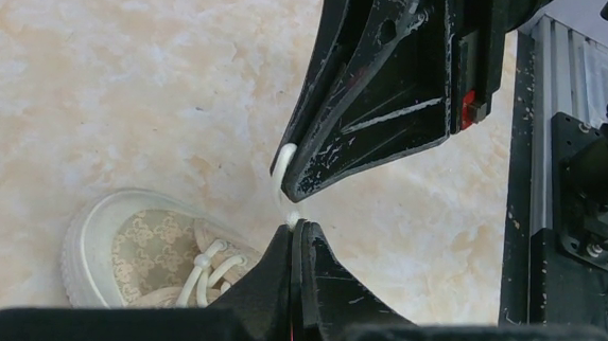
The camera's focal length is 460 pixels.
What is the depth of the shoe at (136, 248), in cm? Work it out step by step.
True span ≈ 11.1 cm
Opposite edges: (63, 248), (252, 248)
Span in pixels = 252 - 63 = 189 px
Depth = focal length × true span / span in pixels = 460 × 11.1 / 189 = 27.0 cm
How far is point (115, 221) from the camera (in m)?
0.271
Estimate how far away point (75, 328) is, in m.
0.033
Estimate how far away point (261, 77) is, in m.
0.440
